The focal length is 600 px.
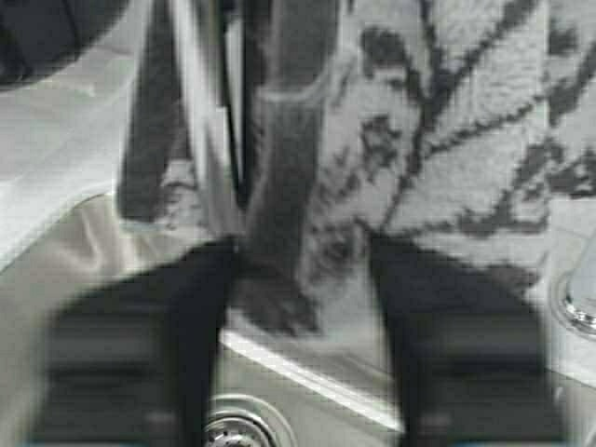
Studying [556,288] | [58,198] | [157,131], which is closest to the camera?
[157,131]

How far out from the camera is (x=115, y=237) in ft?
1.290

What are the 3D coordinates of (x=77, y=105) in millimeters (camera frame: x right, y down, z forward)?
(-193, -82, 474)

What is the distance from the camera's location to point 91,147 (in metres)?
0.444

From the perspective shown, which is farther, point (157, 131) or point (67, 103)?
point (67, 103)

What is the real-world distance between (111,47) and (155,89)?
29.5 cm

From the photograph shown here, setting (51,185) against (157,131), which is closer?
(157,131)

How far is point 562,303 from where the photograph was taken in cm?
31.7

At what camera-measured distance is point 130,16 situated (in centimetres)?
40.2

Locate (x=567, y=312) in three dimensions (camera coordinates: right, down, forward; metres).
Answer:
(0.127, 0.054, 0.311)

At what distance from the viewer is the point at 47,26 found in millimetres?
362

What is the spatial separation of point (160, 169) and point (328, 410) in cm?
24.6

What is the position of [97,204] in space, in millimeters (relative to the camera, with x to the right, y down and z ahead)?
(-152, -3, 407)

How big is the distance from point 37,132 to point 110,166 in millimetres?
72

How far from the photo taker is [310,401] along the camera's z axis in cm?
38.7

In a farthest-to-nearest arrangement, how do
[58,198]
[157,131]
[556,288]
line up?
[58,198] → [556,288] → [157,131]

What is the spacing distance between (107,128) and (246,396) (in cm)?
22.6

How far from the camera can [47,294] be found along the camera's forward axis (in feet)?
1.380

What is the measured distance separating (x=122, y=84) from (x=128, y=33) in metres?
0.051

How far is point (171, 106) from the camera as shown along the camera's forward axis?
0.173 meters

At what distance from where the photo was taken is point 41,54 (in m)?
0.367
